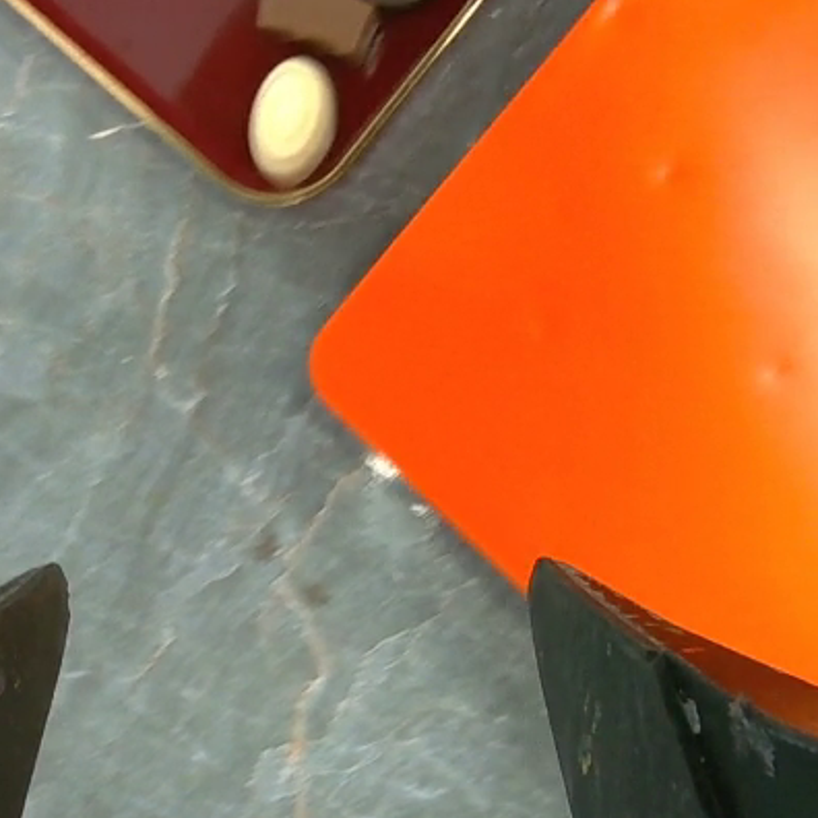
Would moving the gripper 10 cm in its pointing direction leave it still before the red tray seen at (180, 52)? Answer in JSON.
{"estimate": true}

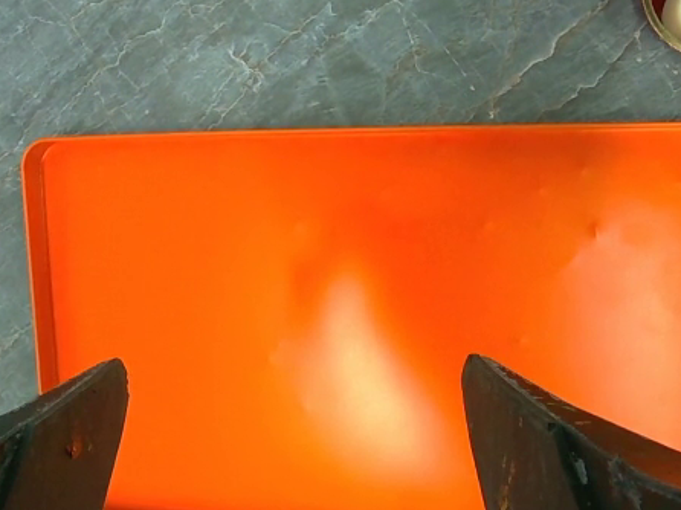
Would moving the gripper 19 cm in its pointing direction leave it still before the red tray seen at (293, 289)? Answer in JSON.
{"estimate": false}

